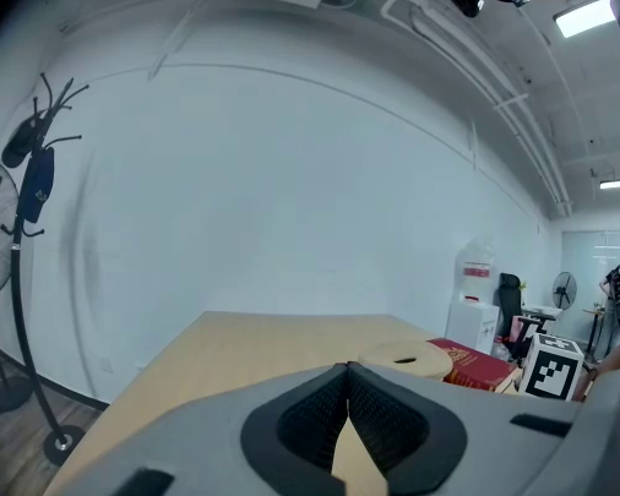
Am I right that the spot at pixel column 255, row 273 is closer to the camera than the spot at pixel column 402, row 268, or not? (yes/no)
Yes
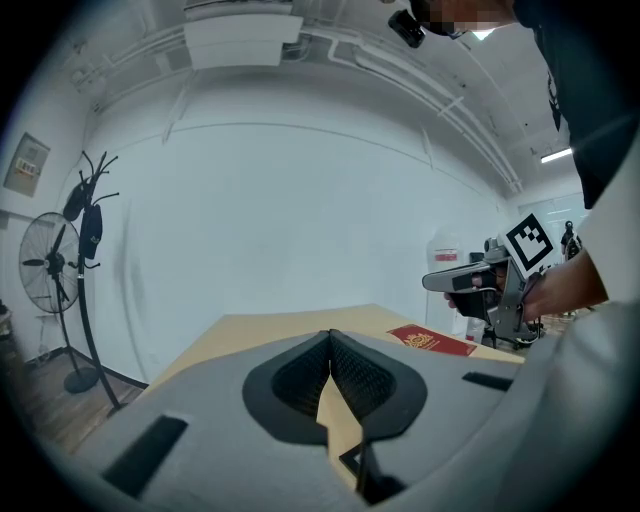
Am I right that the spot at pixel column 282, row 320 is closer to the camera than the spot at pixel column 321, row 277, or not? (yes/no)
Yes
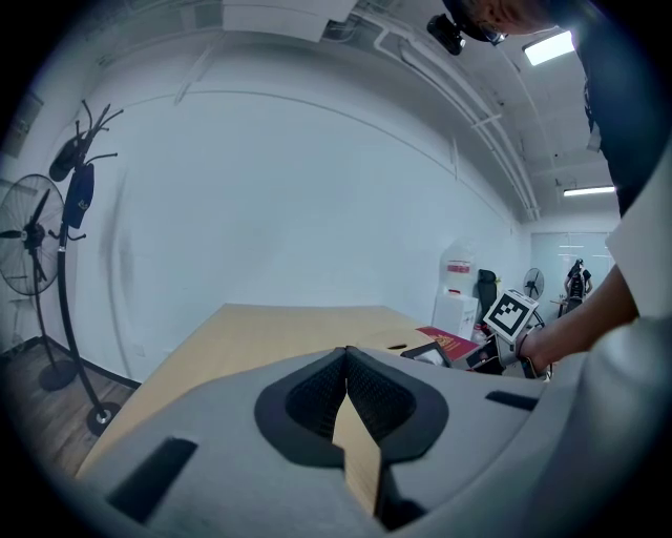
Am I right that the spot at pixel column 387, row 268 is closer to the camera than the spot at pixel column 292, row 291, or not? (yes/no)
No
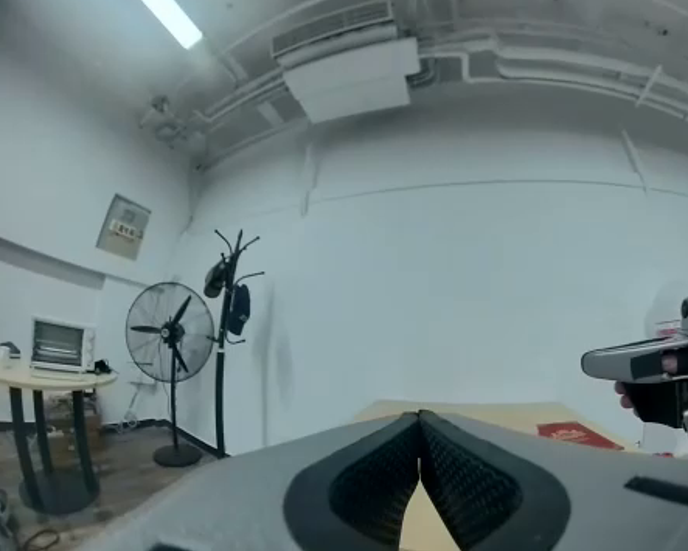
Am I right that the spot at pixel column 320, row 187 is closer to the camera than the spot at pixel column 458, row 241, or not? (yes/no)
No
